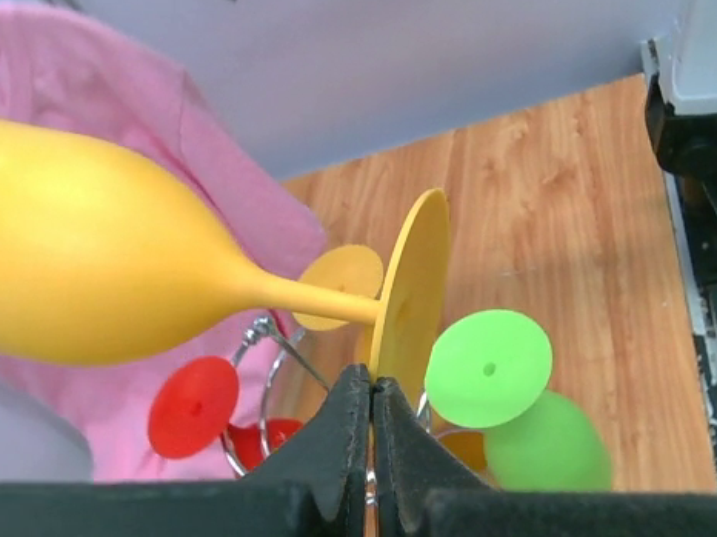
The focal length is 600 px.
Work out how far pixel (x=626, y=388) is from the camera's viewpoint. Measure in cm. 53.3 centimeters
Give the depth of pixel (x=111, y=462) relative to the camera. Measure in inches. 28.6 inches
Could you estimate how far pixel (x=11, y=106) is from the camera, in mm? 499 millimeters
